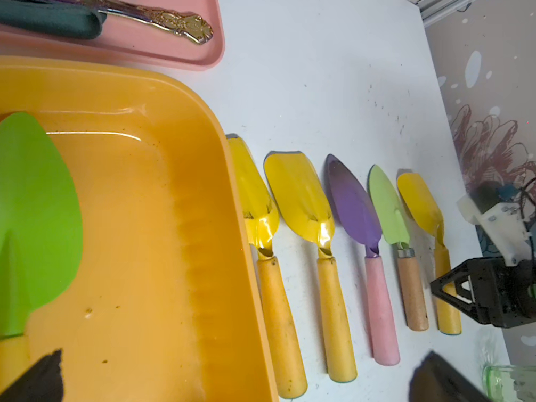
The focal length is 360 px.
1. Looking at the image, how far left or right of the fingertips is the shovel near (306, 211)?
right: 5.9 cm
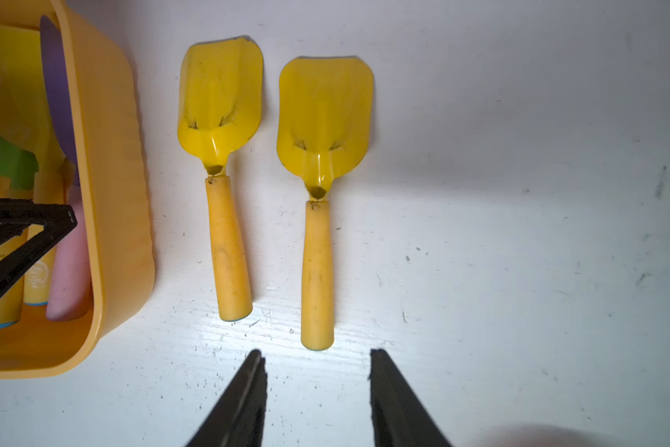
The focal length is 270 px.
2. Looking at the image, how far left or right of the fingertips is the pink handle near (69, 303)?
left: 18.9 cm
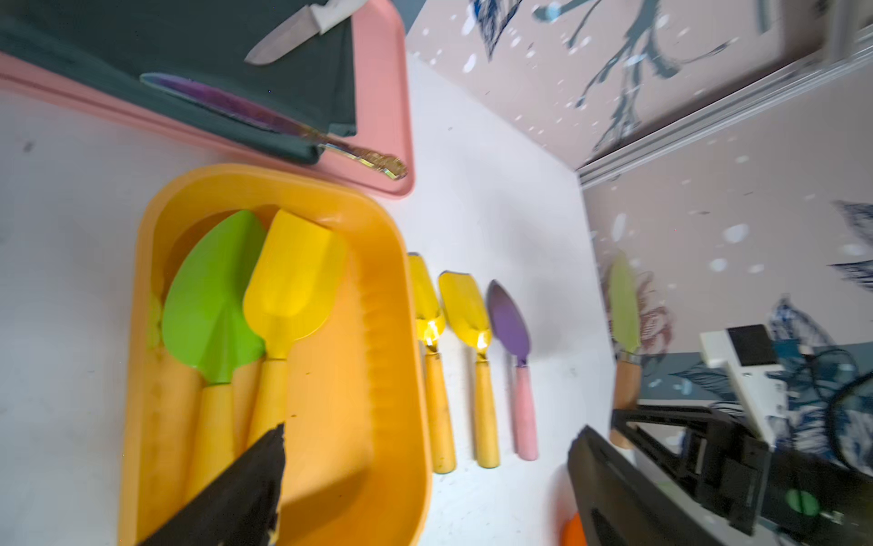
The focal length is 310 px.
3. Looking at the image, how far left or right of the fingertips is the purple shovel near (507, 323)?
right: 9.8 cm
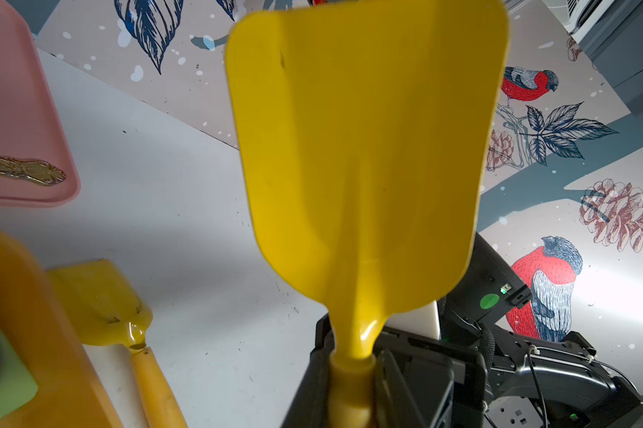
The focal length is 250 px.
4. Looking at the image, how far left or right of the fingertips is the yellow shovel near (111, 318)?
left: 21.7 cm
